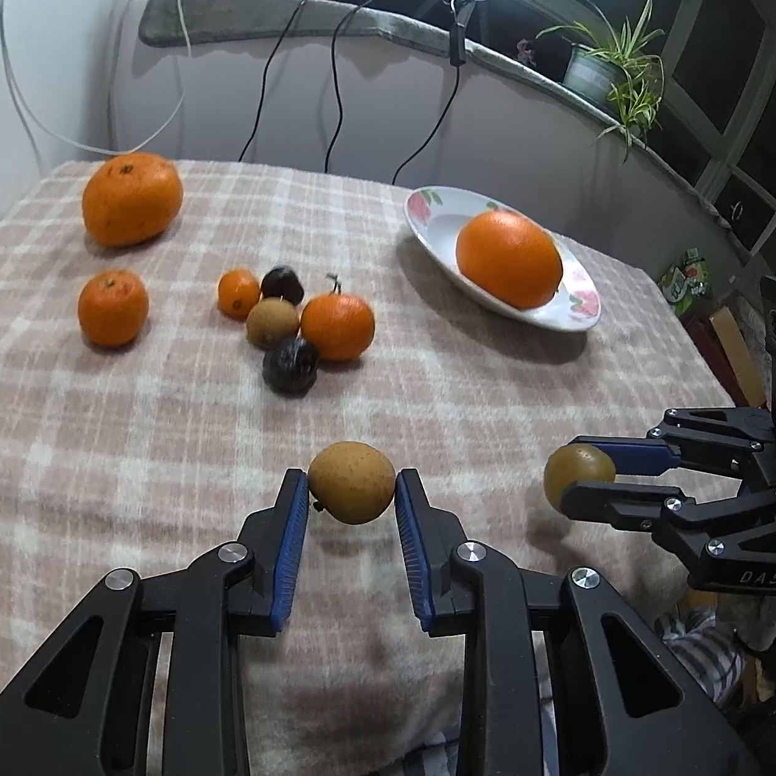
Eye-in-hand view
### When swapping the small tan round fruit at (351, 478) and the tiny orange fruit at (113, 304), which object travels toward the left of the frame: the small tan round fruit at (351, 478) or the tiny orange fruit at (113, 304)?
The small tan round fruit

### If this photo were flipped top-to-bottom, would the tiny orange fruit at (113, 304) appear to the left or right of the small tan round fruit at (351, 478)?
Left

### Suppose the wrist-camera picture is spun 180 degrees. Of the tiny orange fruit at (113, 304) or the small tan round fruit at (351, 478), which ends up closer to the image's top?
The small tan round fruit

